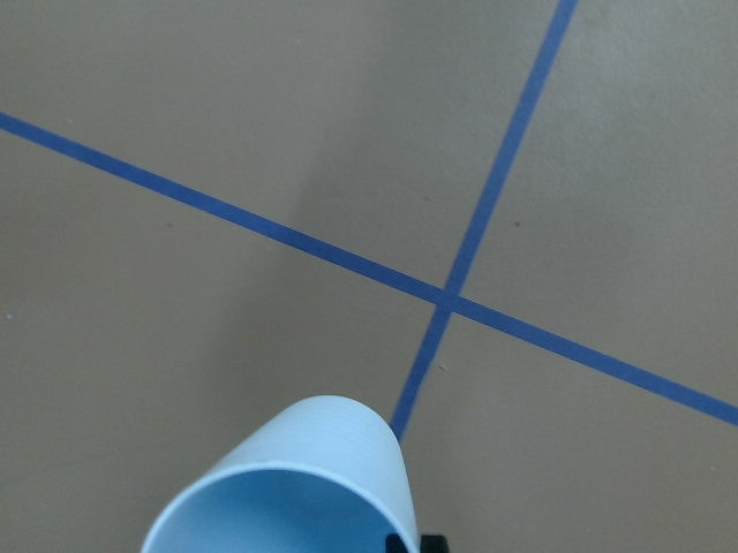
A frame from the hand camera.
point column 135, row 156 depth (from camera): 33.3 cm
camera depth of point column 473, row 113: 31.4 cm
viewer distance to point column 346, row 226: 32.1 cm
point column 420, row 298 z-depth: 31.6 cm
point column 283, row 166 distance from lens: 32.5 cm
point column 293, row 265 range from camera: 32.4 cm
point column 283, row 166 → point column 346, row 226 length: 5.4 cm
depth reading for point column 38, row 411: 33.8 cm
